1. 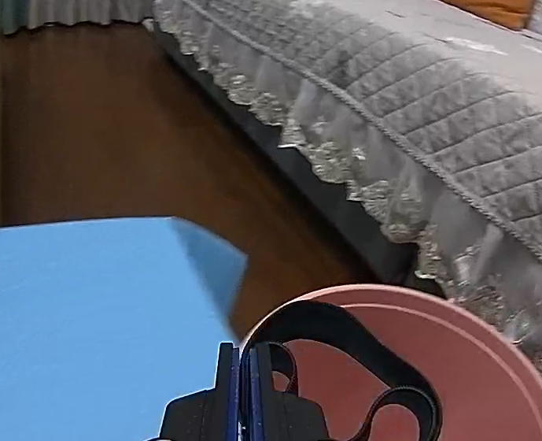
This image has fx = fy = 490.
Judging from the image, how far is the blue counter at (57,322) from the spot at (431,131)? 19.5 inches
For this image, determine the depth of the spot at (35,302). 10.2 inches
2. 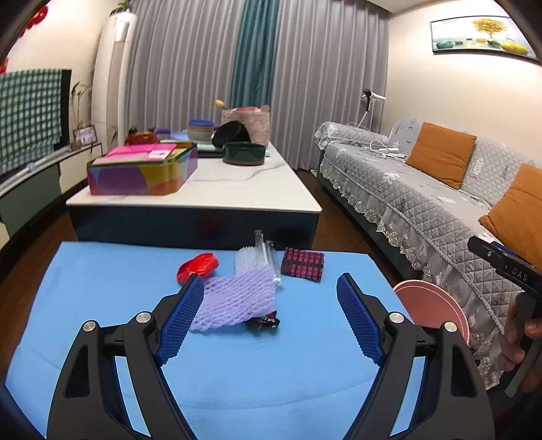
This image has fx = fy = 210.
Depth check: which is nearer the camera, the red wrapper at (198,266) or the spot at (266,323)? The spot at (266,323)
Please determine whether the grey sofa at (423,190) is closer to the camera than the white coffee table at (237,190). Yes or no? No
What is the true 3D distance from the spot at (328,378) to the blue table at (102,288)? 15.1 inches
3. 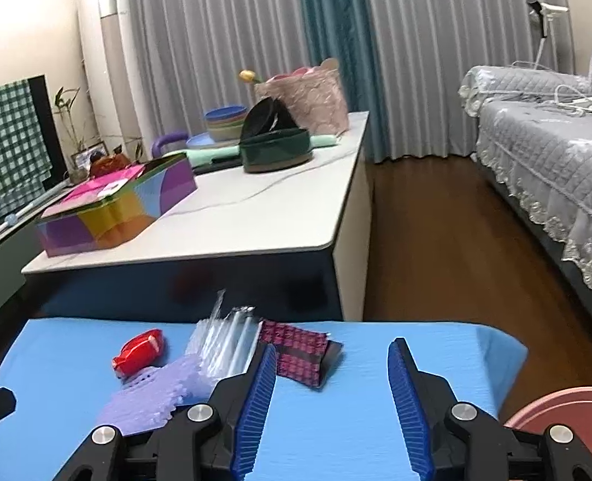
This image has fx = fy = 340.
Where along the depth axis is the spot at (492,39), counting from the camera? 60.0 inches
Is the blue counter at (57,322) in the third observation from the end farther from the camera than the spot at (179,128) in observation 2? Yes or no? No
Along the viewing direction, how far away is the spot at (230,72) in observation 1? 41.6 inches
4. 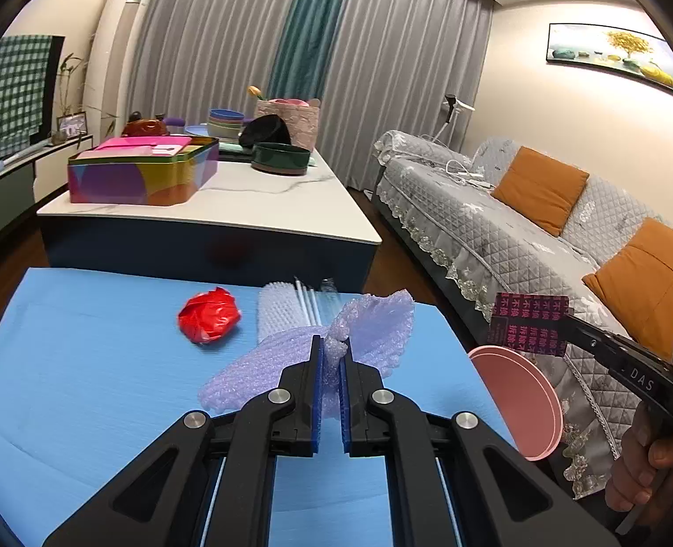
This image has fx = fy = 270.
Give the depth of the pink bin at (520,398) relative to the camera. 16.7 inches
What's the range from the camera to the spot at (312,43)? 58.4 inches
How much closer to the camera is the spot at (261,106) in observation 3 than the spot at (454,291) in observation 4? 8.0 inches
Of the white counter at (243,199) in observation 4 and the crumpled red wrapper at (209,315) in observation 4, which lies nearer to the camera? The crumpled red wrapper
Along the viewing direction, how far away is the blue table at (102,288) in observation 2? 10.3 inches
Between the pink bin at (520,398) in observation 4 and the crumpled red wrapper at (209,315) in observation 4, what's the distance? 22.9 inches
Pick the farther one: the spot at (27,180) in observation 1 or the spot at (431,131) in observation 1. The spot at (27,180) in observation 1
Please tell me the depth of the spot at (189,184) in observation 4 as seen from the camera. 13.7 inches
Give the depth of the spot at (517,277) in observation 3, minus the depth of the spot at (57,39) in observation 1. -35.8 inches
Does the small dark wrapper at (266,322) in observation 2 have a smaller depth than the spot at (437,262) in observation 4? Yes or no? Yes
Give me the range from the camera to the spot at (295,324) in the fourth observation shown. 12.4 inches
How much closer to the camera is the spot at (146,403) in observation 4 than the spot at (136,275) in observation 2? 4.6 inches
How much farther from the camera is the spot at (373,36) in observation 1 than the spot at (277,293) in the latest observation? 12.5 inches
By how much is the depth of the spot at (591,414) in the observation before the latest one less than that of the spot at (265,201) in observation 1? 30.2 inches
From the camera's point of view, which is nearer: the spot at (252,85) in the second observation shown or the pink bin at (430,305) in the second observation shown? The pink bin at (430,305) in the second observation shown
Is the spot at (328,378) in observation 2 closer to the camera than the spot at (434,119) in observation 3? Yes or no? Yes
